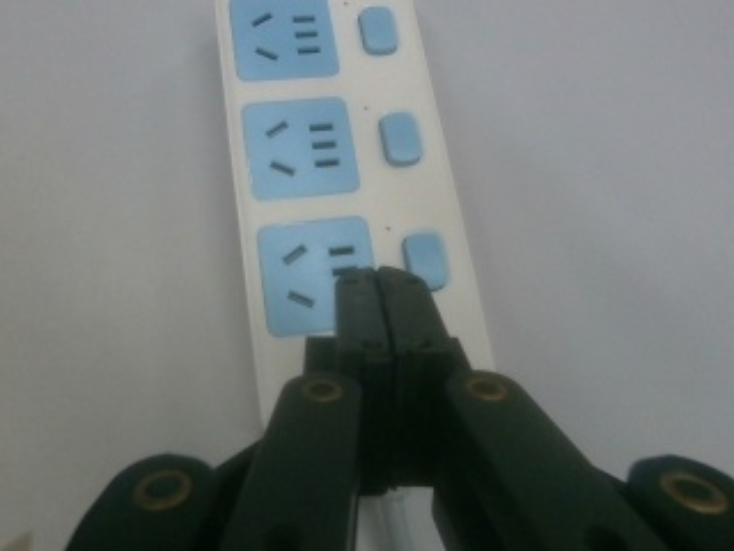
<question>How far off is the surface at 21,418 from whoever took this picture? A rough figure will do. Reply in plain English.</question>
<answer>The scene depth at the surface at 21,418 is 0.15 m.</answer>
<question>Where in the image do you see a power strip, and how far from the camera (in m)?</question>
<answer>352,171, 0.16 m</answer>
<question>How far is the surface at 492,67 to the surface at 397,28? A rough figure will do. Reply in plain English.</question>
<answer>The surface at 492,67 and the surface at 397,28 sit about 0.06 m from each other.</answer>
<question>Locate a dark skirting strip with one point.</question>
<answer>No dark skirting strip in view, so I can't say.</answer>
